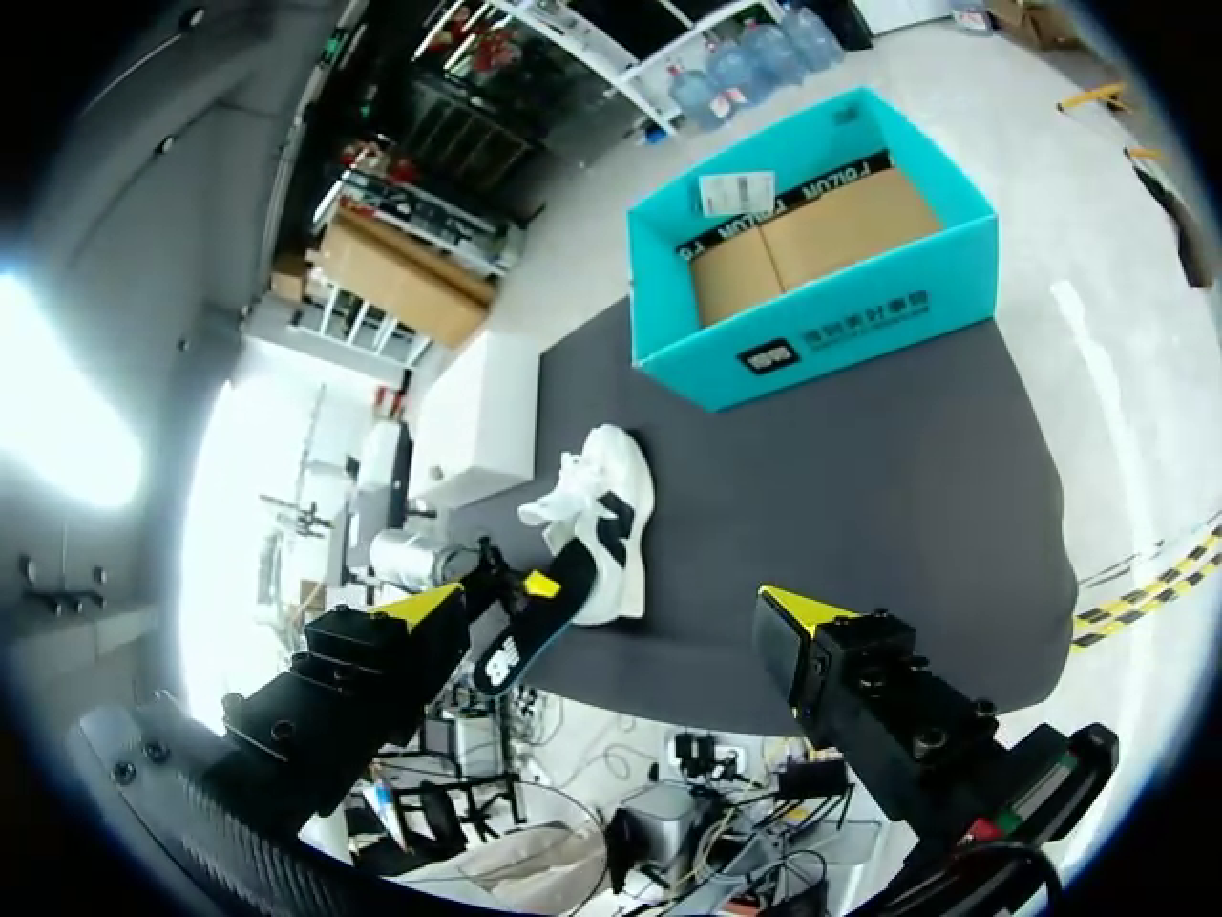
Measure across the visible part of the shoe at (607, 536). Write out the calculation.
Actual size ~ 24.8 cm
Edge pixels: (565, 454), (645, 609)
Apparent size = sqrt((645 - 565)**2 + (609 - 454)**2) = 174 px
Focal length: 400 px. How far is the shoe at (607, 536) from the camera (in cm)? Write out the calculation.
Distance from the camera = focal length * actual size / apparent size = 400 * 24.8 / 174 = 57.0 cm
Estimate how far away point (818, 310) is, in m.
0.318
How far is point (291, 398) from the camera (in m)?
3.615
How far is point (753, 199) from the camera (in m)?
0.480
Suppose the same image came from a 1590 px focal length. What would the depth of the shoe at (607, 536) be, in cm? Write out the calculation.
Distance from the camera = focal length * actual size / apparent size = 1590 * 24.8 / 174 = 226.6 cm
